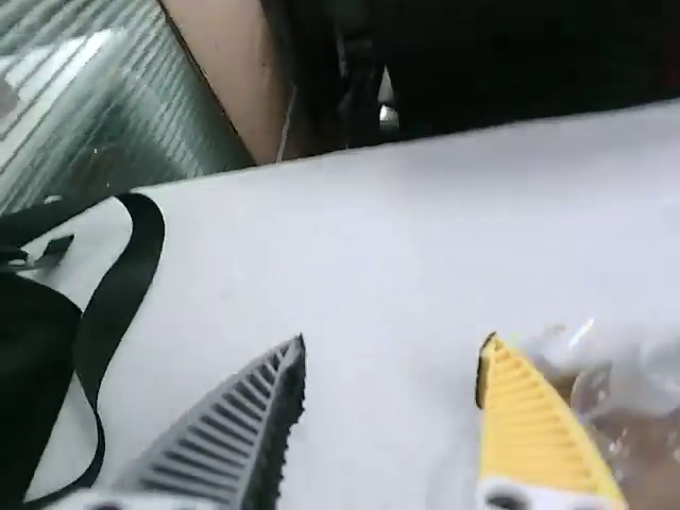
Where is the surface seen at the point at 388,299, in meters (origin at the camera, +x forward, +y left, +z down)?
(0.358, -0.036, 0.033)

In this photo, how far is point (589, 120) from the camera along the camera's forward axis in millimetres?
427

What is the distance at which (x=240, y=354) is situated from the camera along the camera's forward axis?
35.8 centimetres

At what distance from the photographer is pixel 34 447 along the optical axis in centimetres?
34.1

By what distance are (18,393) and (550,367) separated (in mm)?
369

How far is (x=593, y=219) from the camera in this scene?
1.185 feet

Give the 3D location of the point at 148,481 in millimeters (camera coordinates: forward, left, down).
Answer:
(79, 31, 37)

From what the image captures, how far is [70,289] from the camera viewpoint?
1.432 ft

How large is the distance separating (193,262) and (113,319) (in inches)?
3.13

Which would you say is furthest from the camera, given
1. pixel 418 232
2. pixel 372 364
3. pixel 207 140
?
pixel 207 140

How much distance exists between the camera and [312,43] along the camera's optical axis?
158.6 cm

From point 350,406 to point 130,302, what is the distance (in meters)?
0.218

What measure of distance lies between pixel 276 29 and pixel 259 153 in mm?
380

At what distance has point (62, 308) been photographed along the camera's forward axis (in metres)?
0.401

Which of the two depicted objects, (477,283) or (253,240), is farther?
(253,240)

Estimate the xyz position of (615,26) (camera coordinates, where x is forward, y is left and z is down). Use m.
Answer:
(0.481, -0.276, -0.230)

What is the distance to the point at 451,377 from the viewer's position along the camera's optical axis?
31.0 cm

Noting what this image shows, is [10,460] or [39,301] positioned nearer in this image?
[10,460]

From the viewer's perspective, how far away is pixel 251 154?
3.880 feet

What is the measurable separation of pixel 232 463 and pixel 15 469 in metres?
0.338

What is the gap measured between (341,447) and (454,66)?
439 mm

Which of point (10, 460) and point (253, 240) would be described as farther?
point (253, 240)

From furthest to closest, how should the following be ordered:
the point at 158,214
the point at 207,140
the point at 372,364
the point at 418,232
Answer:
the point at 207,140
the point at 158,214
the point at 418,232
the point at 372,364
